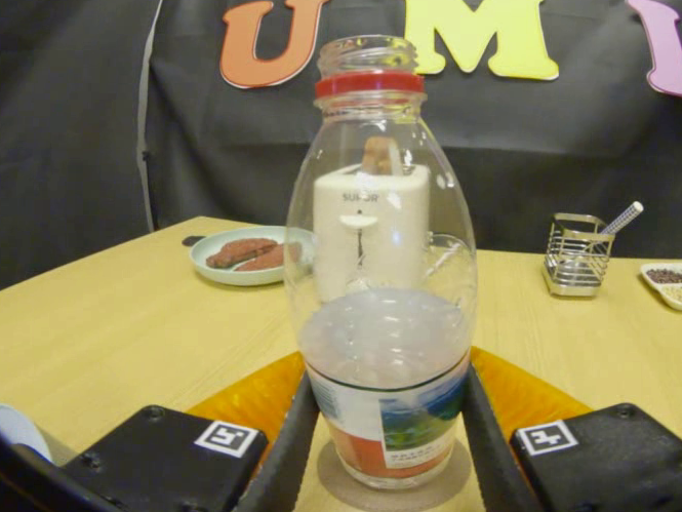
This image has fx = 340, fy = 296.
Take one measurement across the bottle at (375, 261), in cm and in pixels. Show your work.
Physical size ≈ 5.8 cm
Edge pixels: (285, 261), (475, 261)
Size in pixels = 475 − 285 = 190 px
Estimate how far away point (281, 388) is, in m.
0.11
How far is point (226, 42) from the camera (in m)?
0.71
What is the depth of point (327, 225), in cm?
9.1
